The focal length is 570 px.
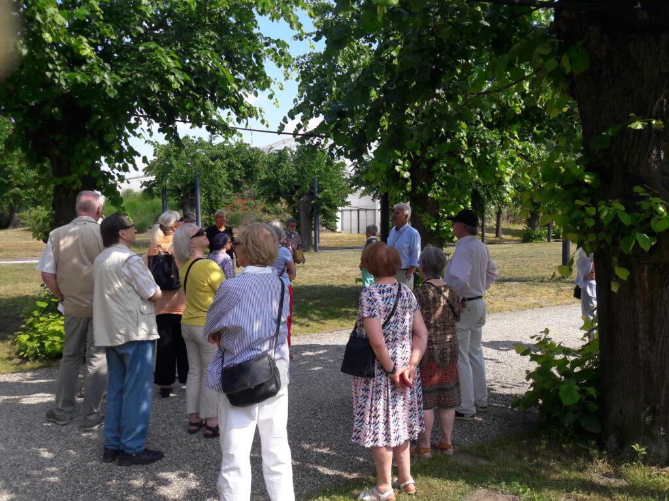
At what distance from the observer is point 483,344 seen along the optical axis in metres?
8.13

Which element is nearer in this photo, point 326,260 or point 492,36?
point 492,36

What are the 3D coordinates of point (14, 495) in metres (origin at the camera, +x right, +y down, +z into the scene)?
(-2.07, 1.59, 3.70)

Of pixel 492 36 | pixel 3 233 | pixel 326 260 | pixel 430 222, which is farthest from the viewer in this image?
pixel 3 233

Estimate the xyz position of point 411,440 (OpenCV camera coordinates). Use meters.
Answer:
(0.63, 1.57, 4.70)

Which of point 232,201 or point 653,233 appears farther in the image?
point 232,201

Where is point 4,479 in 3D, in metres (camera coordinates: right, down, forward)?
(-2.26, 1.57, 3.91)

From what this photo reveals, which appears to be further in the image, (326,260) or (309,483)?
(326,260)

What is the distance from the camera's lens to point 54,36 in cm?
655

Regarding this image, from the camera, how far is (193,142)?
27172 millimetres

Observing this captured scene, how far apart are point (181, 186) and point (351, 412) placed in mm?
22969

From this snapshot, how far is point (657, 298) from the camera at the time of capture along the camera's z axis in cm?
388

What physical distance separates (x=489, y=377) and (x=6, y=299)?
10415 mm

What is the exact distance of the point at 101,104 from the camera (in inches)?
293

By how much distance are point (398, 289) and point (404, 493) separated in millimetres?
1320

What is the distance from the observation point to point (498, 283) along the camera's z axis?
15.2 metres

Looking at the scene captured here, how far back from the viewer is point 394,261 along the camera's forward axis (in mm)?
3643

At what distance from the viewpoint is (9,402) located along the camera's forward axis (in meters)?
5.63

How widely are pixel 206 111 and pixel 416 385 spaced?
19.4 feet

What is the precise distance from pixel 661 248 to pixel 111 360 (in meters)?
3.98

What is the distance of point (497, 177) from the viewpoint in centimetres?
1030

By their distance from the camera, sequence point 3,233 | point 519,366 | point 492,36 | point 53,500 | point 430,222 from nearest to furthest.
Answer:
1. point 53,500
2. point 492,36
3. point 519,366
4. point 430,222
5. point 3,233

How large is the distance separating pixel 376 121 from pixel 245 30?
5.73 metres
